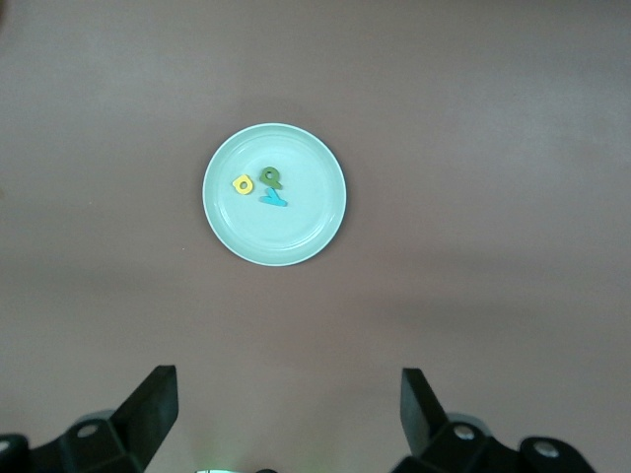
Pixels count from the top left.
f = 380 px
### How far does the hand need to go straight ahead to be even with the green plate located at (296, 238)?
40.4 centimeters

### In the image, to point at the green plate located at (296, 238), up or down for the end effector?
up

